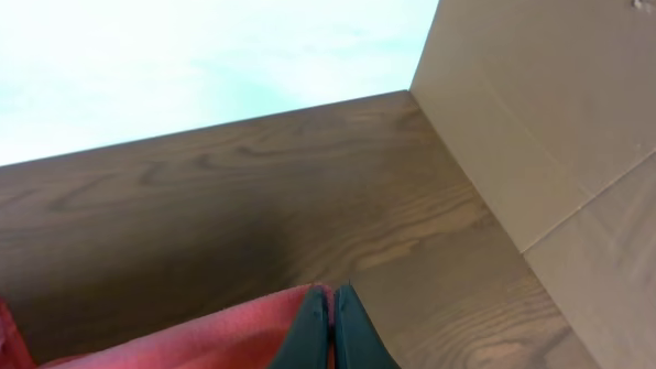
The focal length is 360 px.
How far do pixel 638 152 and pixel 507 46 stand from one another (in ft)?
0.71

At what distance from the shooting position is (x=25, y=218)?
21.22 inches

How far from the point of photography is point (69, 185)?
57.7cm

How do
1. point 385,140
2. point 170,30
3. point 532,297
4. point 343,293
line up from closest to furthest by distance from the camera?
point 343,293 < point 170,30 < point 532,297 < point 385,140

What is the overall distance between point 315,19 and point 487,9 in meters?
0.26

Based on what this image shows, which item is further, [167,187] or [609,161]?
[167,187]

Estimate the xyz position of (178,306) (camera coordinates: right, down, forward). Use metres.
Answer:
(-0.205, 0.168, 0.490)

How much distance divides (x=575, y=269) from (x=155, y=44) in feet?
2.21

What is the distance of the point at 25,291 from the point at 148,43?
380 millimetres

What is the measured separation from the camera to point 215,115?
65.4 cm

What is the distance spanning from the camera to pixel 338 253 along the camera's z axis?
0.56m

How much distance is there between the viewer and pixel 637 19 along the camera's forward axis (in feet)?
1.15

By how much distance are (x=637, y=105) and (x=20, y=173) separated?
0.86 metres

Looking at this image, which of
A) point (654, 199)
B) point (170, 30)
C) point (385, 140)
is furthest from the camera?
point (385, 140)

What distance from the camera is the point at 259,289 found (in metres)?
0.52

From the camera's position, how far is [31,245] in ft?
1.70

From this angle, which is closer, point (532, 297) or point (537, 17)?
point (537, 17)

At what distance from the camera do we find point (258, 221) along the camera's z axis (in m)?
0.57

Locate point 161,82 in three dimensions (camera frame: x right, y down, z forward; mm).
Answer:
(-265, -163, 564)

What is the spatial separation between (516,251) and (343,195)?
300 mm

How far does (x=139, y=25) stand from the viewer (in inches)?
19.05

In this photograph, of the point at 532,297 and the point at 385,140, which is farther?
the point at 385,140

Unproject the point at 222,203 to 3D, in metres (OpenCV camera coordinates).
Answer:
(-0.172, 0.031, 0.586)
